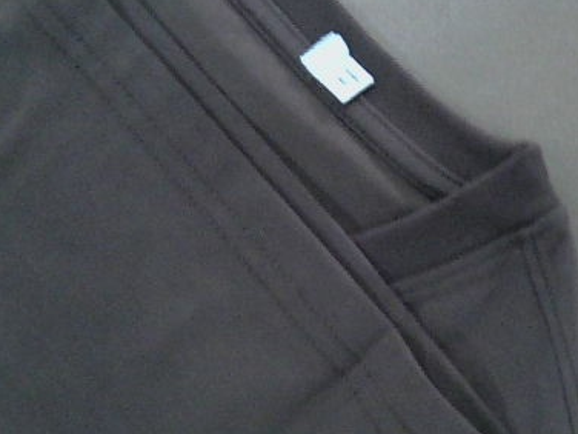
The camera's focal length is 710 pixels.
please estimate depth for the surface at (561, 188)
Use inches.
7.6 in

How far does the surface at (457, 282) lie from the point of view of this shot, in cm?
19.4 cm

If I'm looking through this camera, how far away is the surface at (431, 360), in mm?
194 mm

